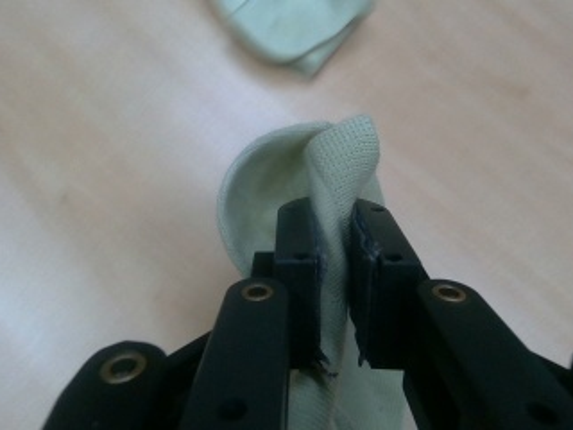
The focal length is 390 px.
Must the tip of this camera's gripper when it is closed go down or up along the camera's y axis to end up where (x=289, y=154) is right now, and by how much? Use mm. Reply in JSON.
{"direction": "up", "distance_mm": 23}

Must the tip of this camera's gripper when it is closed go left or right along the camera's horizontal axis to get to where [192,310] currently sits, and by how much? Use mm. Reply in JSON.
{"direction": "left", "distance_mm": 48}

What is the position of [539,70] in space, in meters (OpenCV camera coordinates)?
(0.156, -0.089, 0.236)

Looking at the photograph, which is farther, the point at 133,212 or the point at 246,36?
the point at 246,36

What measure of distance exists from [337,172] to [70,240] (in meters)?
0.115

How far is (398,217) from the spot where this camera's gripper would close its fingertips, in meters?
0.084

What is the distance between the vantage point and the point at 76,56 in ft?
0.609

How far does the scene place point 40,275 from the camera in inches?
5.96

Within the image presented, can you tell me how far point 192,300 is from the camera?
157 mm

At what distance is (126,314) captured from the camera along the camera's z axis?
152mm

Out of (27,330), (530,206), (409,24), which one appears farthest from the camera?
(409,24)

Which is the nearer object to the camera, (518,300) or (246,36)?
(518,300)

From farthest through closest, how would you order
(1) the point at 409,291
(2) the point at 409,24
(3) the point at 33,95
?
(2) the point at 409,24, (3) the point at 33,95, (1) the point at 409,291

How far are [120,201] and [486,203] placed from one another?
6.87 inches

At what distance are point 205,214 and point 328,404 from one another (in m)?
0.104

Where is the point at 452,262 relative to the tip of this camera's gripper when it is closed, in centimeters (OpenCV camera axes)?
(6.7, 1.6, 6.9)

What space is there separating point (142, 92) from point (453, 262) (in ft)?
0.550

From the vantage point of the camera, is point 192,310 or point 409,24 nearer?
point 192,310

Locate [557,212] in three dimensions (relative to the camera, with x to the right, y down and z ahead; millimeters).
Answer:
(143, -1, 202)

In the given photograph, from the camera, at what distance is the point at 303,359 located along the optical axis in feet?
0.264

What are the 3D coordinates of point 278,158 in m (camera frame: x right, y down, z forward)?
(-0.002, -0.016, 0.108)

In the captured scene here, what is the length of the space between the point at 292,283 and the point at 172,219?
103 mm

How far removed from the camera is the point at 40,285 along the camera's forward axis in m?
0.150

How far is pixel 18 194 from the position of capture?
0.526 feet

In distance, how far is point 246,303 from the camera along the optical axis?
6.9cm

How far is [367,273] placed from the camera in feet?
0.263

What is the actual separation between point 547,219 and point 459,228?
53mm
